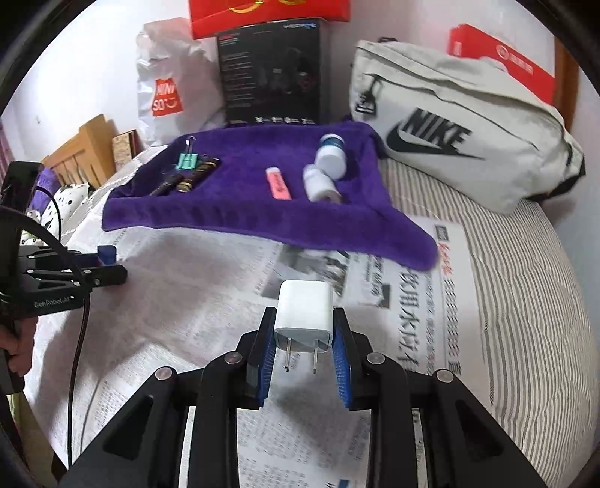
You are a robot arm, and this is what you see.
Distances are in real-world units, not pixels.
**How far does point (499, 306) sit from point (143, 298)? A rough figure will do. Answer in a sentence.**
It's about 32 cm.

**Quick one: depth of point (408, 325)? A rough figure will do. Tell me briefly.**
15 cm from the camera.

**Point (207, 401) — depth? A rough figure will do. Tell me briefly.**
5 cm or so.

**What is the depth value of point (323, 445)? A rough figure will do. Tell me briefly.**
Looks like 10 cm.

**When you look at this picture and think about how far things are from the camera, which would you say is nearer, point (225, 114) or point (143, 298)? Answer in a sentence.**
It's point (143, 298).

**If I'm looking through this camera, how far away is point (499, 306)? A rough figure will do. Tell me briefly.**
15 cm from the camera.

